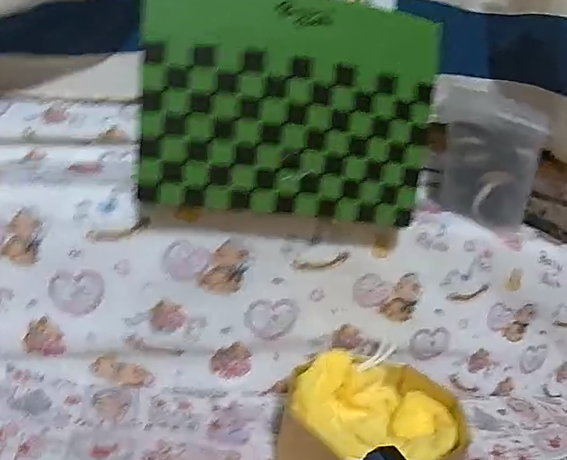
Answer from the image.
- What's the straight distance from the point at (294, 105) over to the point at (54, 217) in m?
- 0.159m
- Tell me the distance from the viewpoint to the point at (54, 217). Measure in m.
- 0.270m
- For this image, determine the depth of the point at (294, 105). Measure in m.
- 0.262m
